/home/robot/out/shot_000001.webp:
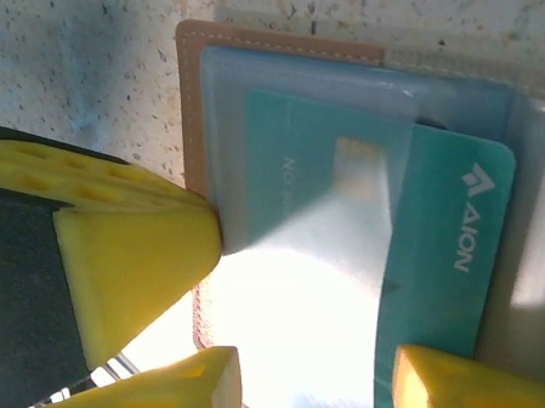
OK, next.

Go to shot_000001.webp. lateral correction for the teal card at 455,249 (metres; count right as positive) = +0.024
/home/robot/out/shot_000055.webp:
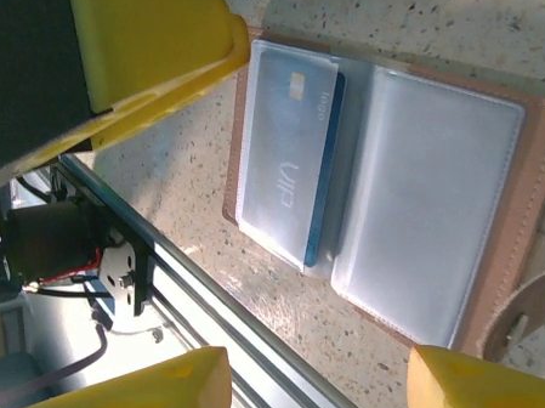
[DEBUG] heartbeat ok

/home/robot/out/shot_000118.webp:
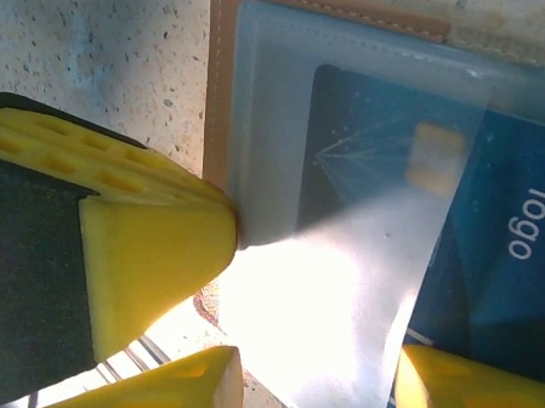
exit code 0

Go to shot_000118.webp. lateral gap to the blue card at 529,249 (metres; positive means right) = +0.032
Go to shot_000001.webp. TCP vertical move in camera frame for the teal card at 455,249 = up
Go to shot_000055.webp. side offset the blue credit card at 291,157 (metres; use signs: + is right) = -0.010
